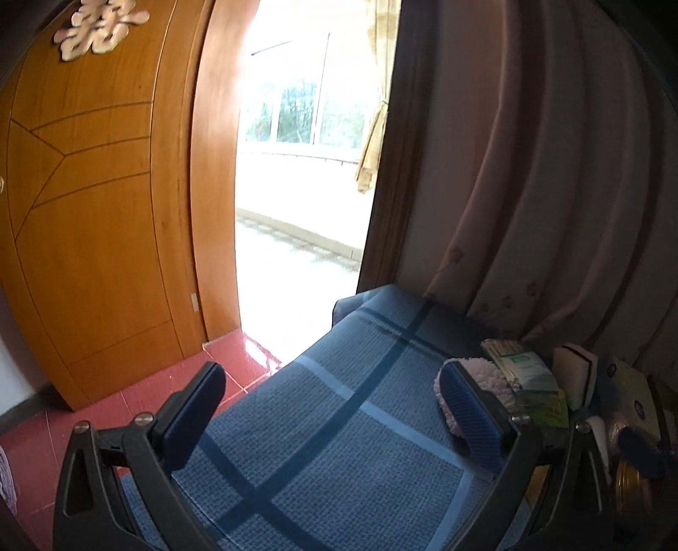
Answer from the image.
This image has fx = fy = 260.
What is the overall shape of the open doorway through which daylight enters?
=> The open doorway is a tall, upright rectangle.
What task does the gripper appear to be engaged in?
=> The gripper appears to be open and empty above a surface covered in checked fabric, although the exact task cannot be determined from the image.
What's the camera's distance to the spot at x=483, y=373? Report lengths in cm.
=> Around 17.3 centimeters.
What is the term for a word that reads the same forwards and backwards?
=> Such a word is called a palindrome.
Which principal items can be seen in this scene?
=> The scene includes a wooden door, a bright doorway with windows beyond it, curtains, a red tiled floor, a blue checked fabric cover, a fluffy pale item, some packets and a two-fingered gripper.
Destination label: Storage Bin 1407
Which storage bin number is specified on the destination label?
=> The destination label specifies storage bin 1407.
